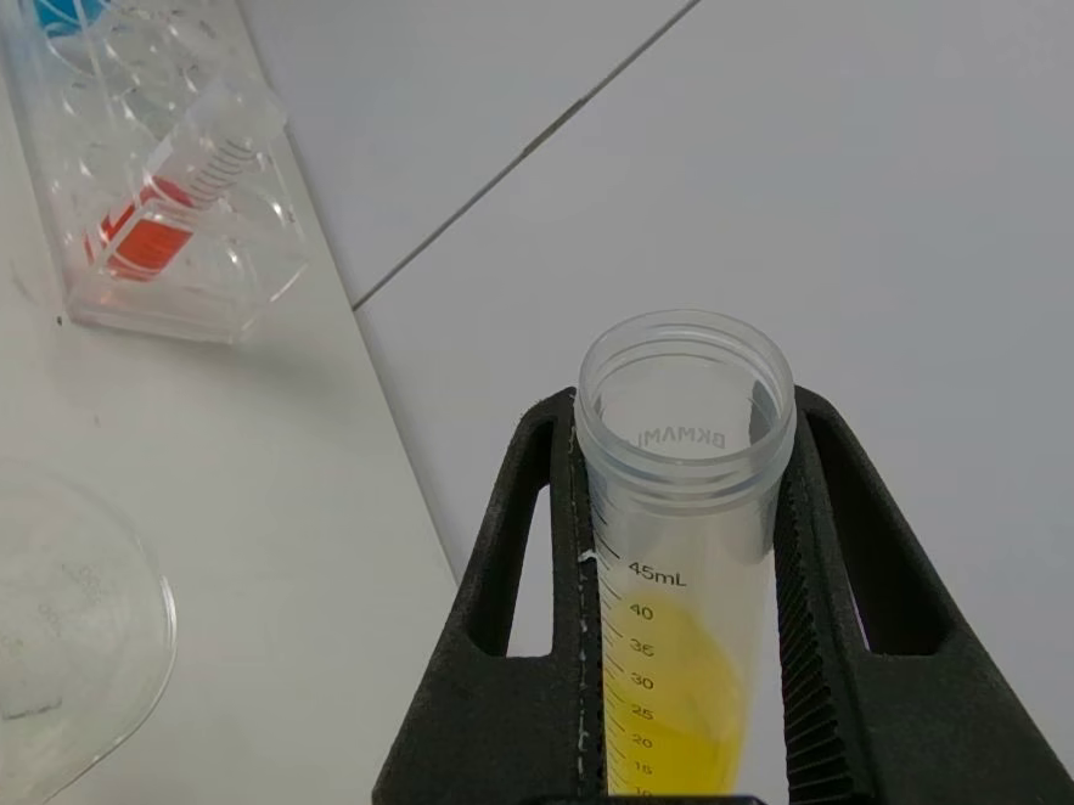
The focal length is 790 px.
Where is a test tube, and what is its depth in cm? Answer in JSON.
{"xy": [236, 117], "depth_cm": 30.5}
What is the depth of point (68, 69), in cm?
38.2
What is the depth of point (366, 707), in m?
0.357
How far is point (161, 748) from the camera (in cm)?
28.0
